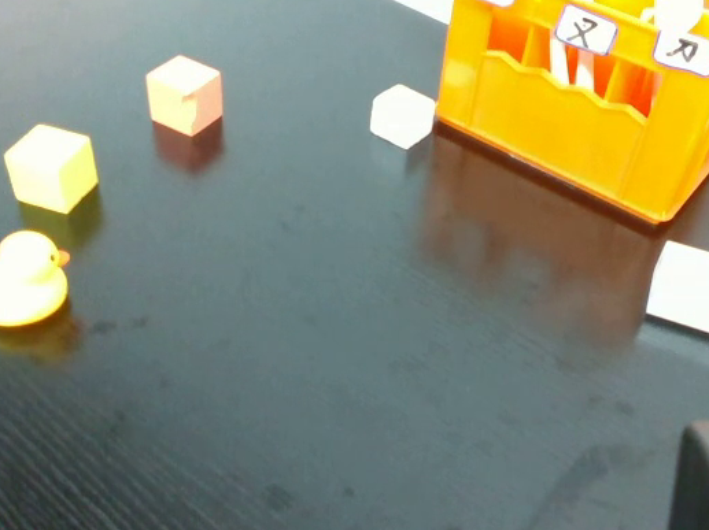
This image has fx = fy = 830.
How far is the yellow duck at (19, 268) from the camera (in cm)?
42.8
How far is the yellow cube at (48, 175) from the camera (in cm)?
51.5
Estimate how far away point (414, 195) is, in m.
0.567
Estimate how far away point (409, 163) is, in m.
0.592
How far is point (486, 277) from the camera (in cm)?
51.7
